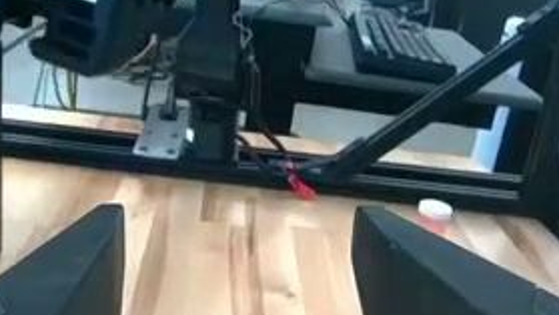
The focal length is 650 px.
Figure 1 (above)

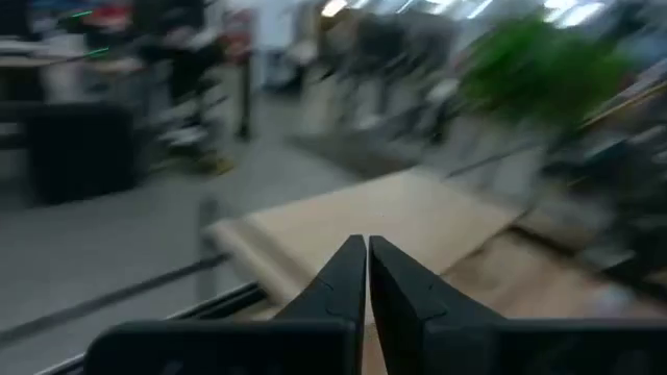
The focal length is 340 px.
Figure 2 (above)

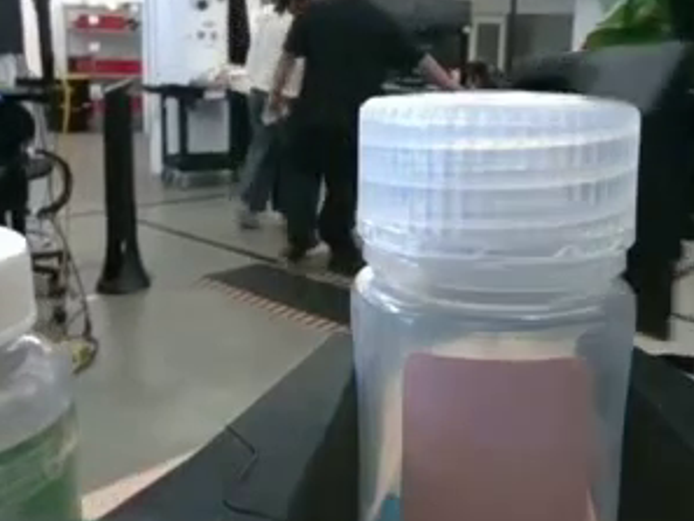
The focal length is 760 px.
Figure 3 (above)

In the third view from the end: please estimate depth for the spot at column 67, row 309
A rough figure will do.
Roughly 69 mm from the viewpoint.
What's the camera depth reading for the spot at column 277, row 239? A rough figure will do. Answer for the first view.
It's 608 mm away.
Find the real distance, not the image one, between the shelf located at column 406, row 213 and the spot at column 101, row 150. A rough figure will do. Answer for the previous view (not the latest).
My estimate is 2345 mm.
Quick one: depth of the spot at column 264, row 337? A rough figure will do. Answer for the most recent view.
About 3070 mm.
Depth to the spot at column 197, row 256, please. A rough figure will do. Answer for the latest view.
4151 mm or so.
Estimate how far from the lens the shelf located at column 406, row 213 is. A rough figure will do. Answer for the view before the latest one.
Approximately 381 mm.
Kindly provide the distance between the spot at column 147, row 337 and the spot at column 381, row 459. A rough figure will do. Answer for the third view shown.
Approximately 3096 mm.
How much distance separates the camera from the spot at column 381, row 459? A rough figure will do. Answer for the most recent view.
Looks like 82 mm.
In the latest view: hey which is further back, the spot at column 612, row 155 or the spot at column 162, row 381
That's the spot at column 162, row 381.
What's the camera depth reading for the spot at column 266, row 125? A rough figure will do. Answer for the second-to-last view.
The spot at column 266, row 125 sits about 3840 mm away.
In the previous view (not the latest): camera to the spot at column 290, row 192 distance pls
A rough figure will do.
2483 mm.
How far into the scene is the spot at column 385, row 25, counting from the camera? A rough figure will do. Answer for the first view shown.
The spot at column 385, row 25 sits about 1264 mm away.
